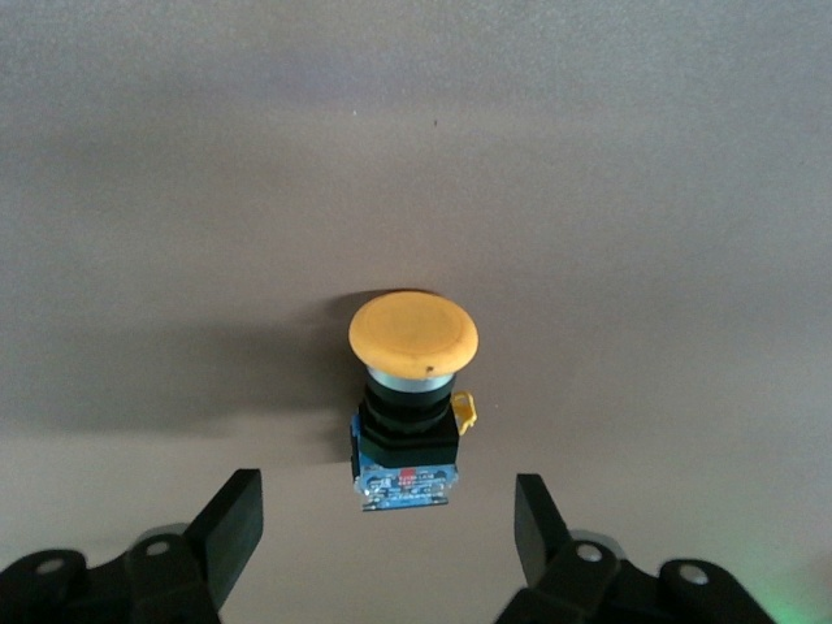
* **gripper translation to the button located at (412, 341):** right by 1 centimetre, up by 6 centimetres and back by 1 centimetre
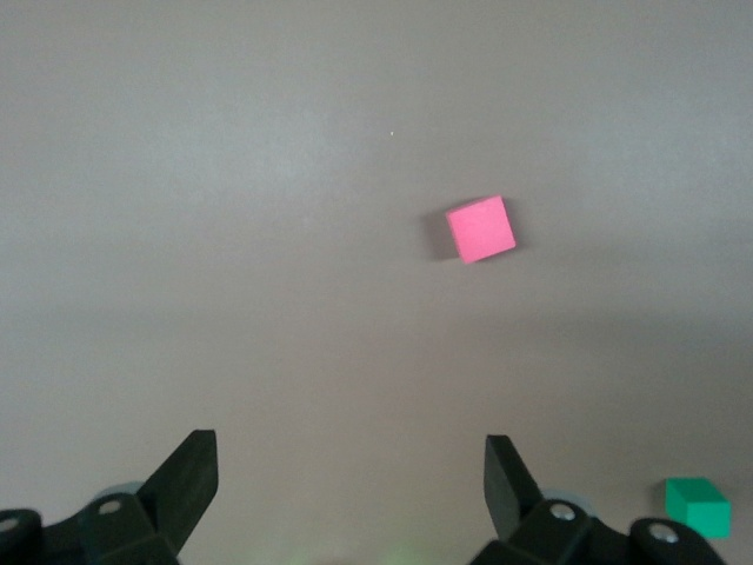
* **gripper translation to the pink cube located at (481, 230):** right by 12 centimetres, up by 10 centimetres and forward by 35 centimetres
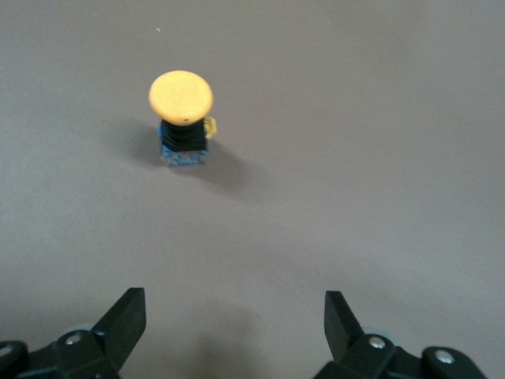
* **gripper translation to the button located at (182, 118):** left by 3 centimetres, up by 10 centimetres and forward by 3 centimetres
